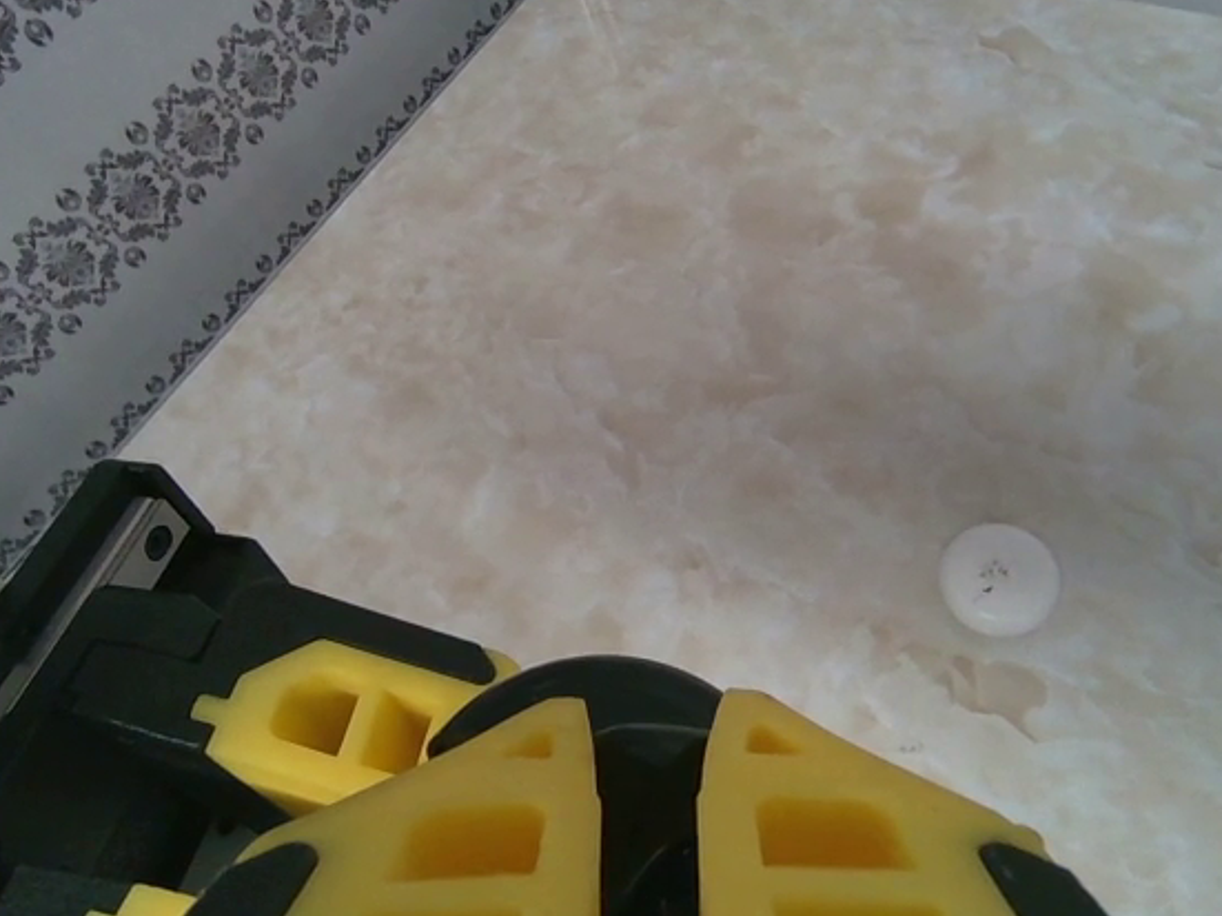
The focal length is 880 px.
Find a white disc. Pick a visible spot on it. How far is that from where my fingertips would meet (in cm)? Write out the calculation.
Where the fingertips would meet: at (651, 749), depth ≈ 9.3 cm
White disc: at (999, 579), depth ≈ 37.1 cm
Forward = object depth - fingertip depth = 37.1 - 9.3 = 27.8 cm
Right of the fingertips ≈ 15.0 cm
Down from the fingertips ≈ 3.3 cm
Straight-line distance = √(forward² + right² + down²) = √(27.8² + 15.0² + 3.3²) = 31.8 cm
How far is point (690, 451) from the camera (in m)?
0.459
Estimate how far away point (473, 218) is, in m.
0.583
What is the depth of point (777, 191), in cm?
53.0
